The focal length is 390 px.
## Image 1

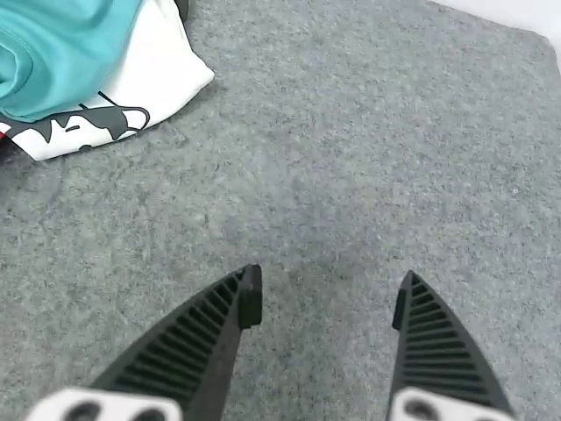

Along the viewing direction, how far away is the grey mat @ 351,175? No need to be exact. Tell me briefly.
Approximately 35 centimetres.
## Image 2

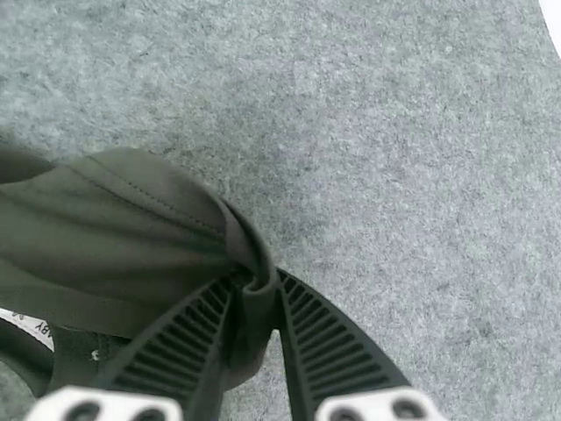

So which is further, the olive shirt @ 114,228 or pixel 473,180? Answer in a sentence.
Pixel 473,180 is deeper.
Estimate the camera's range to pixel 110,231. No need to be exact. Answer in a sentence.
It's 16 centimetres away.
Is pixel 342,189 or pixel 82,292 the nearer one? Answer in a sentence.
Pixel 82,292 is closest.
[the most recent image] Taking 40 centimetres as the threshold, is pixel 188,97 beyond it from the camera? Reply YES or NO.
NO
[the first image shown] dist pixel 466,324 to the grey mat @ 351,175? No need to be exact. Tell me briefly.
Roughly 16 centimetres.
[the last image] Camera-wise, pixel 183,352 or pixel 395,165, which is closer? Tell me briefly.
Going with pixel 183,352.
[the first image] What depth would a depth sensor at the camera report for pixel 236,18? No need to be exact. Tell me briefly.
39 centimetres, roughly.
